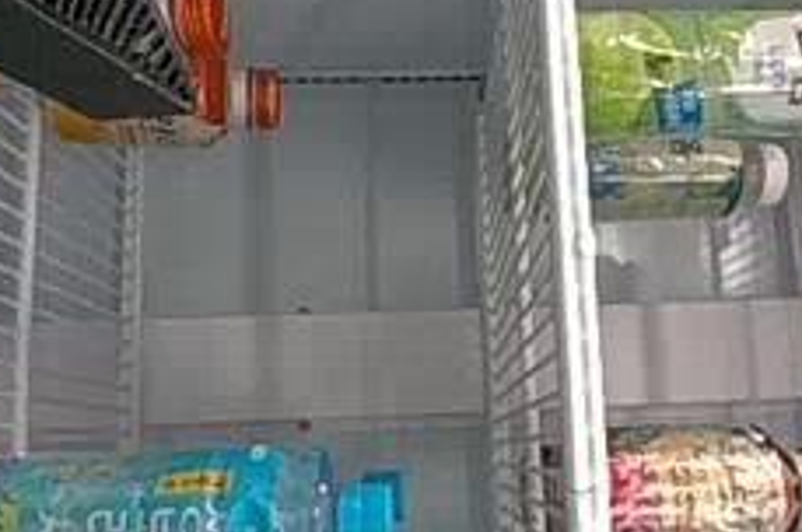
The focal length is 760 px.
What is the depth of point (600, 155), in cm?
46.7
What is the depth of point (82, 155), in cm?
57.8
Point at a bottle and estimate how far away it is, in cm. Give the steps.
Position in the image: (691, 71)
Edge pixels: (765, 10), (770, 129)
Apparent size = √((770 - 765)² + (129 - 10)²) = 119 px
Physical size ≈ 5.0 cm
Distance = focal length × physical size / apparent size = 760 × 5.0 / 119 = 31.9 cm
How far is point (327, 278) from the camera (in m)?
0.63
